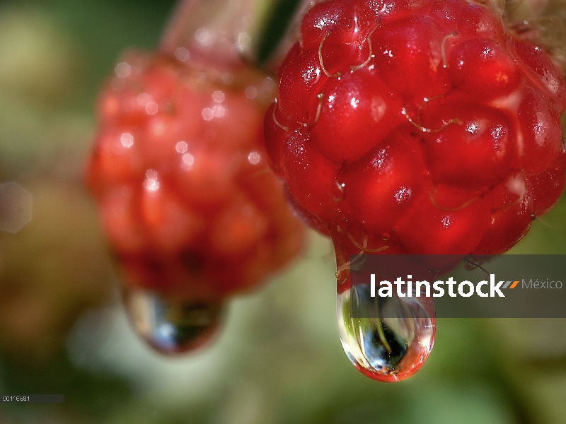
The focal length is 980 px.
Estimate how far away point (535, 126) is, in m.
0.037
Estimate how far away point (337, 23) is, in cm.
3.8
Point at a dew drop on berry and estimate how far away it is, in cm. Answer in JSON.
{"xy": [385, 333], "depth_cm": 4.0}
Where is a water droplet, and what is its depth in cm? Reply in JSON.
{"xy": [172, 320], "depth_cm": 5.3}
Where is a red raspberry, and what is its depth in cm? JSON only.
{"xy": [189, 179], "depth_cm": 4.8}
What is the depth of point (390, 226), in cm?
3.8
